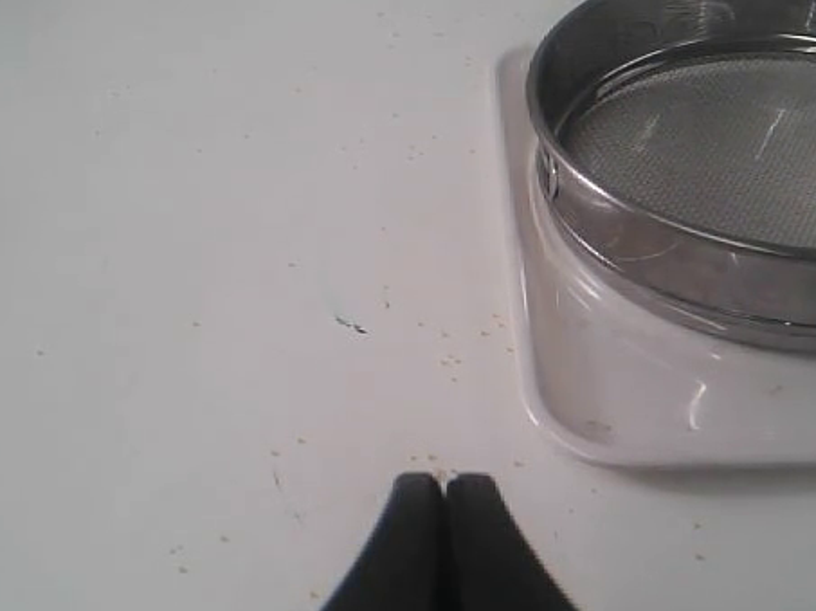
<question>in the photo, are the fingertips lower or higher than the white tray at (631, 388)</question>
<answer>In the photo, the fingertips appear lower than the white tray at (631, 388).</answer>
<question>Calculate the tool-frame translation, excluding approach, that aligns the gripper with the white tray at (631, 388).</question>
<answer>The gripper should go 66 mm to the right and 60 mm down.</answer>
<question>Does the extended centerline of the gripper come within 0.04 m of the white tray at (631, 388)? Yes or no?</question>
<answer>No</answer>
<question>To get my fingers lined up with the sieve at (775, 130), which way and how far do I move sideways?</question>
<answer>150 mm to the right, roughly.</answer>
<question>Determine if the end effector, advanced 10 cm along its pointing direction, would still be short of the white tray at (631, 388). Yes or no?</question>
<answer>Yes</answer>
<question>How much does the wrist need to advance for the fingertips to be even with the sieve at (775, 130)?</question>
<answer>The sieve at (775, 130) is 292 mm ahead.</answer>
